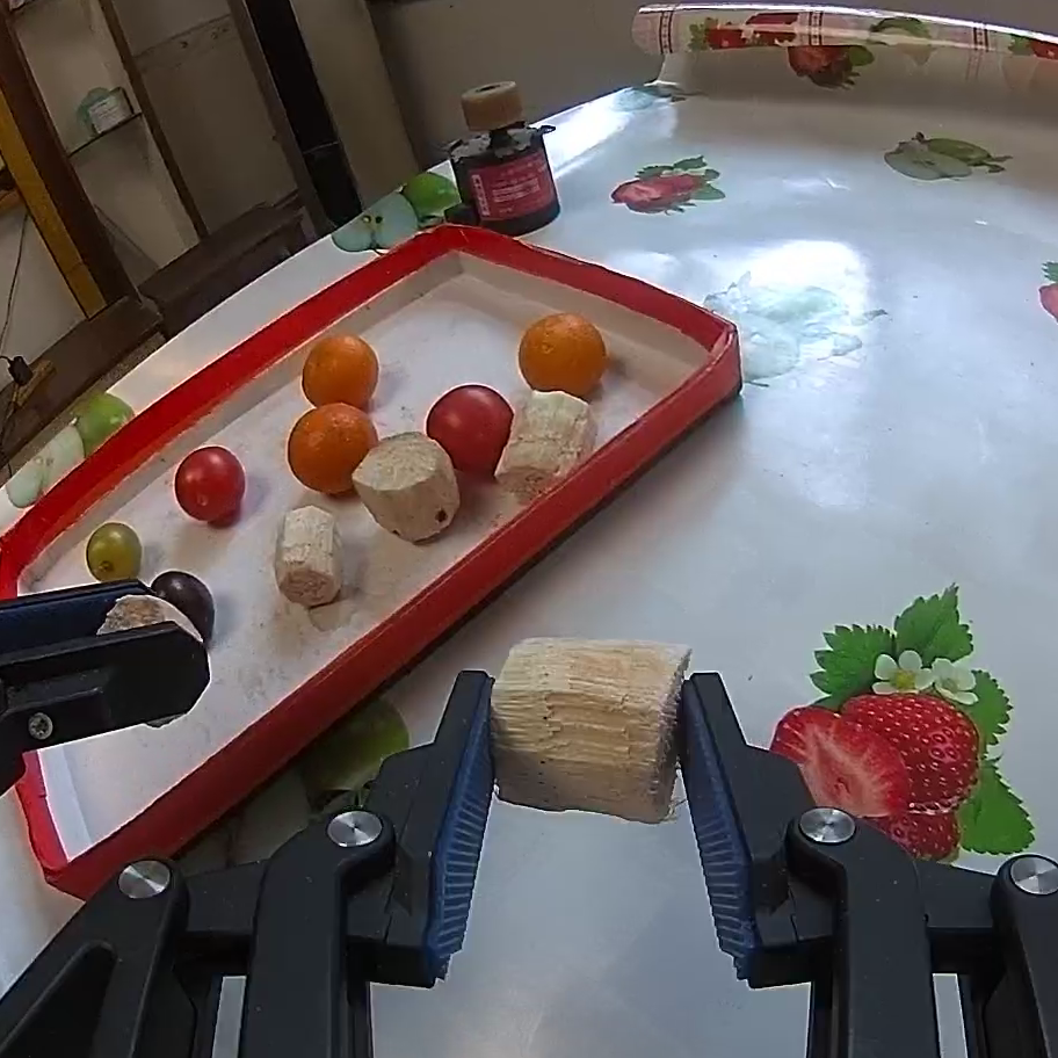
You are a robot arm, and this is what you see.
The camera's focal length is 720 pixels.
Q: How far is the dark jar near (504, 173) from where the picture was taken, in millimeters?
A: Approximately 380mm.
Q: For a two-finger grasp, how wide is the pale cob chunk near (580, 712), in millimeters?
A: Approximately 30mm.
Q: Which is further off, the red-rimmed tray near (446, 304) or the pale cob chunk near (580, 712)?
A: The red-rimmed tray.
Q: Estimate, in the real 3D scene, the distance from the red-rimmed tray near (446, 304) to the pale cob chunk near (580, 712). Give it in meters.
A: Approximately 0.296m.
